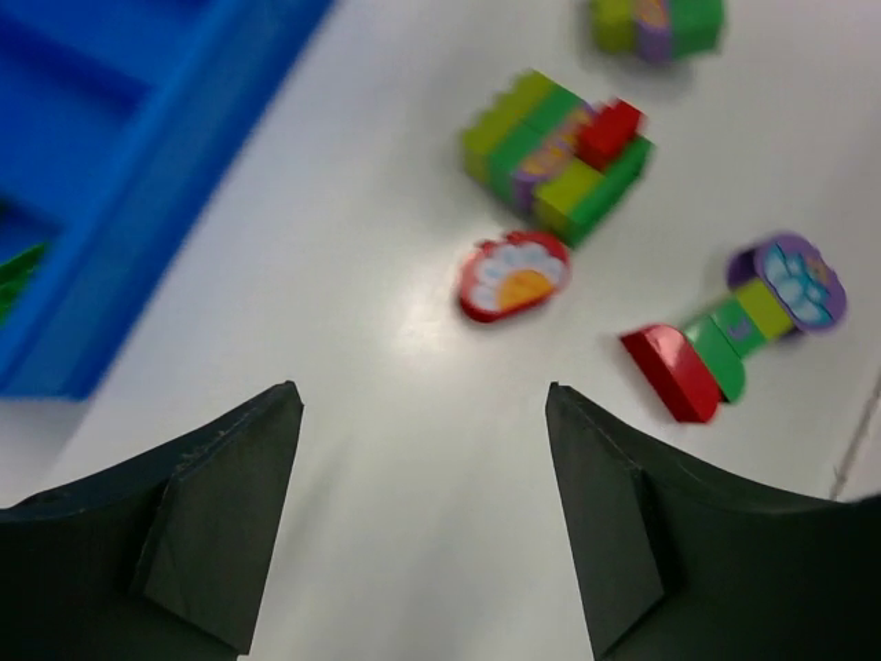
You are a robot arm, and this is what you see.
If this photo were printed on thin paper and viewed through the back against a light, would the yellow brick at <757, 299> appear to the right or left of the lime-green brick at <525, 138>?
Left
If y counts upward from the bottom of the image, does min(y of the lime-green brick at <525, 138>, y of the yellow brick at <757, 299>) equal the y of the lime-green brick at <525, 138>?
No
If the yellow-green brick at <533, 86> is going to bump into the yellow brick at <757, 299> by moving sideways, it has to move which way in the picture, left or right?
Right
If the photo is trimmed a little at a time from the bottom, which of the yellow brick at <757, 299> or the lime-green brick at <525, 138> gets cut off first?
The yellow brick
To keep clear of the lime-green brick at <525, 138>, should the operator jog the gripper to the left or right, as seen in the camera image?
Left
